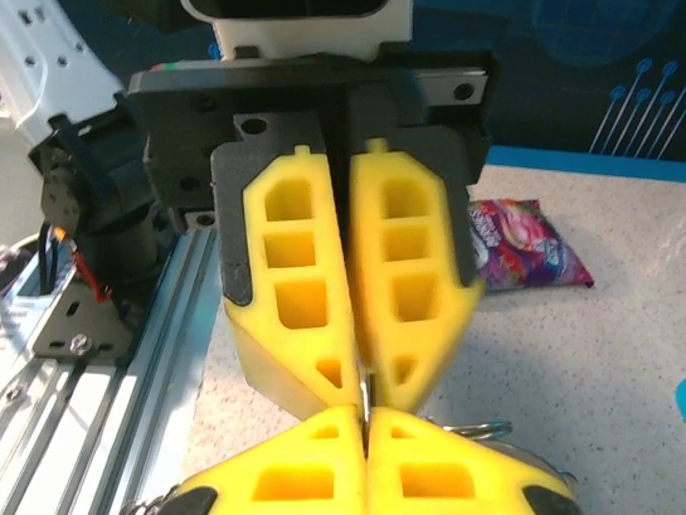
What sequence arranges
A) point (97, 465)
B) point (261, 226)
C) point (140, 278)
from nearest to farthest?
point (261, 226)
point (97, 465)
point (140, 278)

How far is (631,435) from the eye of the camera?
36.6cm

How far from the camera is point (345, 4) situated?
0.362ft

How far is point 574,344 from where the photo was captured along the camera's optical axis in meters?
0.43

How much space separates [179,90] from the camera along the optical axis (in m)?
0.12

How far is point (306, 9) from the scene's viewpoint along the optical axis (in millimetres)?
111

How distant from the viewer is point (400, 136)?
11.7cm

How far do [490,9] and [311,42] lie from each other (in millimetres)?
547

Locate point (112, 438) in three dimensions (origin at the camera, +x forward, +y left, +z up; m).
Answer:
(0.332, 0.153, -0.120)

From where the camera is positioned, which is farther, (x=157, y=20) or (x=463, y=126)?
(x=157, y=20)

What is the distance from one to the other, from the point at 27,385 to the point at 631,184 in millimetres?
707

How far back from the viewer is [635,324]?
454mm

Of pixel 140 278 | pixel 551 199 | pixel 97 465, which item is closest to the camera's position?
pixel 97 465

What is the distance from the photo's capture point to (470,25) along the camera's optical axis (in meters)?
0.60

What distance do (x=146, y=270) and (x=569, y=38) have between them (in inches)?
22.41

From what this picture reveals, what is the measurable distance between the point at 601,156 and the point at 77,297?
69.7cm

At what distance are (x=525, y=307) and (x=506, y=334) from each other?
4.3cm

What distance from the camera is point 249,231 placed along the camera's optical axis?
10.7cm

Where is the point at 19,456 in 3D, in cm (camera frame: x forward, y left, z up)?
(31.7, 20.4, -12.5)

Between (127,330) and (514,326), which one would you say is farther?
(514,326)

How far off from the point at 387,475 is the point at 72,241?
0.38 metres

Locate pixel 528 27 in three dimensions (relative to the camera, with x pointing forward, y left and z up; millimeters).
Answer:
(598, -230, 287)

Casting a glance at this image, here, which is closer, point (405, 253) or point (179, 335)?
point (405, 253)
